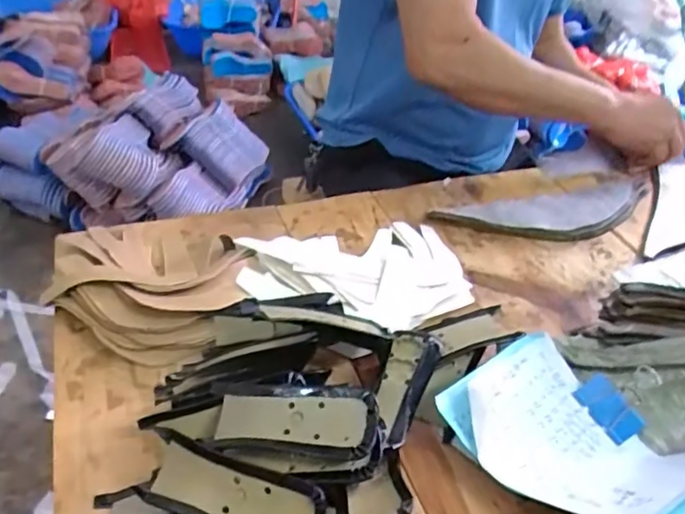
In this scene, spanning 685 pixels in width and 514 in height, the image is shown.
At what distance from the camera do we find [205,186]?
174.4 cm

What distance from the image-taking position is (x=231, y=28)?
8.162ft

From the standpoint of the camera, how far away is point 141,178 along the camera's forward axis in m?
1.563

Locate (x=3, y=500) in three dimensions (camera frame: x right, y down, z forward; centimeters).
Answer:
(-62.6, 45.0, 107.4)

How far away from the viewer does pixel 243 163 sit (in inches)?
71.22

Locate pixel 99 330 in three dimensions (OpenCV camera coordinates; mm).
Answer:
(-194, 58, 464)

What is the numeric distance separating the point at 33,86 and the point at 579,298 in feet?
6.442

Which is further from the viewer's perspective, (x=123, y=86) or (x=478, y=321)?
(x=123, y=86)

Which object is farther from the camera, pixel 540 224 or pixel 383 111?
pixel 383 111

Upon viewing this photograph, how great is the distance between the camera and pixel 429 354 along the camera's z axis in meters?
0.466

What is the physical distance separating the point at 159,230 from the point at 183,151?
115.5 cm

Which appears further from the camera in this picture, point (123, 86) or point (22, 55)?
point (123, 86)

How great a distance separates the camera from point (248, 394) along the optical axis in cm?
39.7

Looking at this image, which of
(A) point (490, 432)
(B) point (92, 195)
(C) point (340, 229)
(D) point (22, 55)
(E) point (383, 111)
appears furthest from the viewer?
(D) point (22, 55)

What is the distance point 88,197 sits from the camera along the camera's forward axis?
63.01 inches

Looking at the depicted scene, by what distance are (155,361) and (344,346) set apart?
157 millimetres

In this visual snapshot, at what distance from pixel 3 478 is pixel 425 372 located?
40.12 inches

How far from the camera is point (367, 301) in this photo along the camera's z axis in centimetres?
51.0

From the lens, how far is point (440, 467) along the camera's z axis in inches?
16.96

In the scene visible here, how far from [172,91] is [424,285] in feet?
4.724

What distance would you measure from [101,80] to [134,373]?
7.010 feet

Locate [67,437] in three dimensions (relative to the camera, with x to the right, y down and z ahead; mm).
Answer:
(-195, 128, 412)

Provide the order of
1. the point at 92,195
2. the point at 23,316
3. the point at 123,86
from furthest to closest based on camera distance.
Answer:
the point at 123,86 > the point at 92,195 > the point at 23,316
